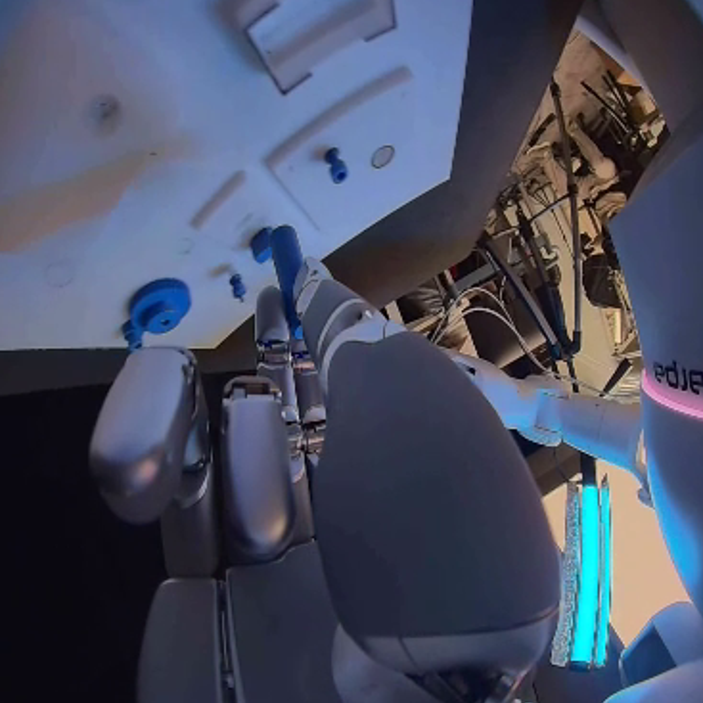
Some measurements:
Of the spot at pixel 215,171 and the spot at pixel 531,236, the one with the larger depth is the spot at pixel 531,236.
Of the spot at pixel 391,211 and the spot at pixel 447,303, the one with the larger depth is the spot at pixel 447,303.
Of the spot at pixel 163,171 and the spot at pixel 165,322, the one with the larger depth is the spot at pixel 165,322.
The distance between the lens and the spot at pixel 209,261 is twenty-one centimetres.
A string stretched from the spot at pixel 215,171 to the spot at pixel 391,211 would measure twenty-one centimetres.
The spot at pixel 163,171 lies at a distance from the spot at pixel 209,261 of about ten centimetres.
The Euclidean distance from the spot at pixel 447,303 to the spot at pixel 165,322 measures one hundred thirty-nine centimetres.
